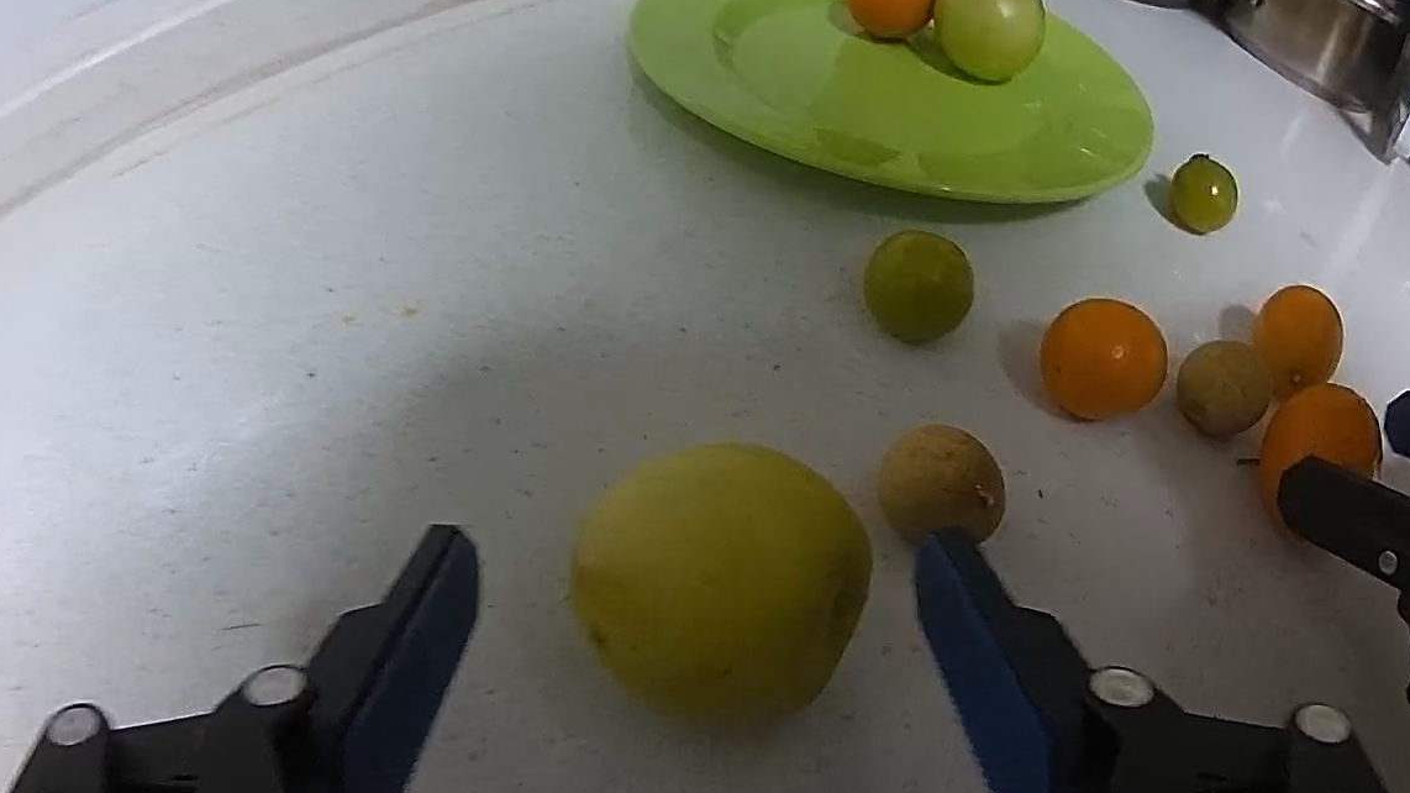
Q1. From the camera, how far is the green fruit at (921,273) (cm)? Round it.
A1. roughly 19cm

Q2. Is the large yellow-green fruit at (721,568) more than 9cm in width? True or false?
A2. false

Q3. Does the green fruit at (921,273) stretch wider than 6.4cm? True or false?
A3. false

